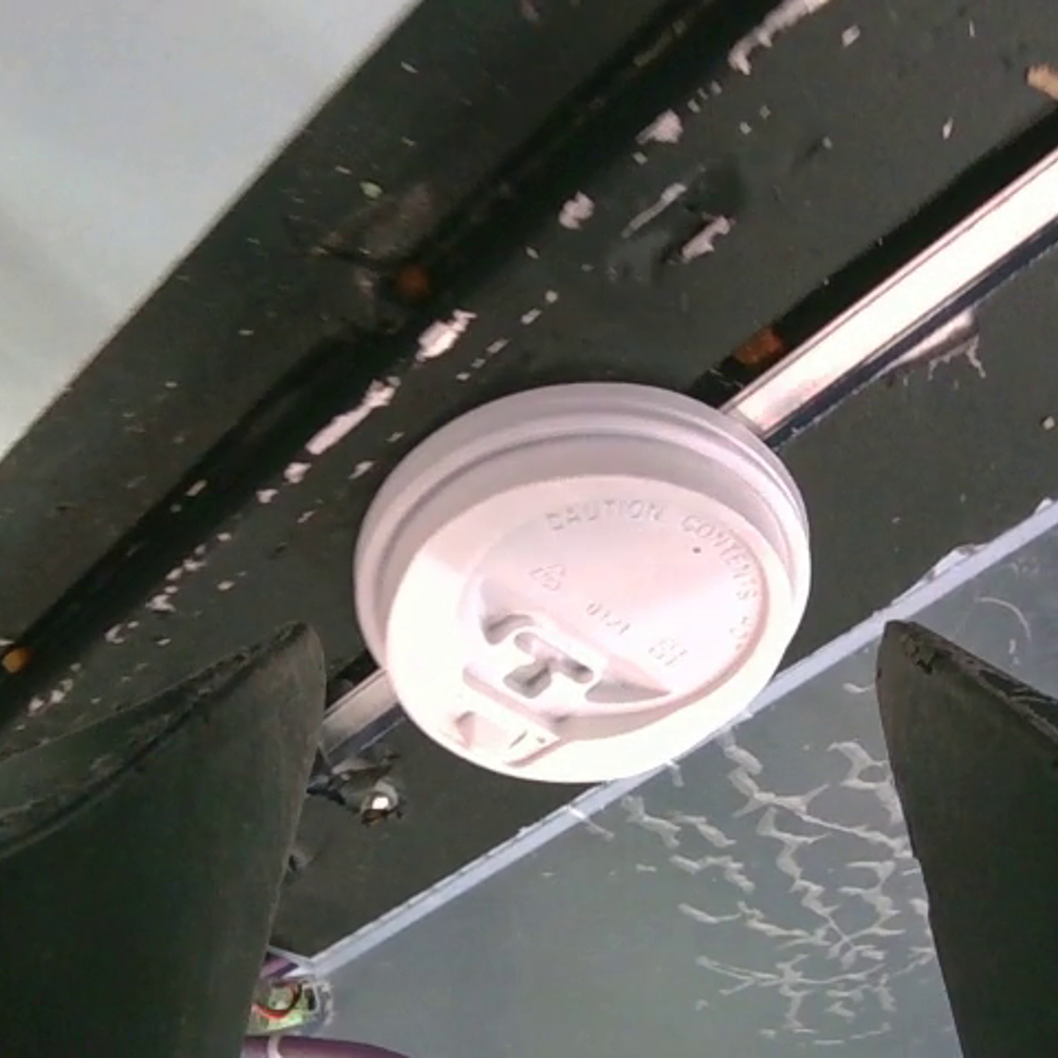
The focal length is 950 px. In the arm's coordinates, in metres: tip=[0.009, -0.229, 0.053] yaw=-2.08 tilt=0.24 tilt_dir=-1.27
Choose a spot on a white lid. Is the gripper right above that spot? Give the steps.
White lid: pixel (587, 549)
Where the gripper would land: (574, 533)
Gap right in the image ≈ 0.002 m
Gap up in the image ≈ -0.003 m
Image right, in the arm's axes = (cos(yaw), sin(yaw)) = (cos(-2.08), sin(-2.08)) = (-0.487, -0.873)
Image up, in the arm's axes = (-sin(yaw), cos(yaw)) = (0.873, -0.487)
Move = gap right * image right + gap up * image up = 0.002 * (-0.487, -0.873) + (-0.003) * (0.873, -0.487) = (-0.004, 0.000) m
Goal = tip + move = (0.009, -0.229) + (-0.004, 0.000) = (0.005, -0.229) m
Length of the move = sqrt((-0.004)^2 + 0.000^2) = 0.004 m
Lined up (within 0.02 m)? 0.004 < 0.02, so yes
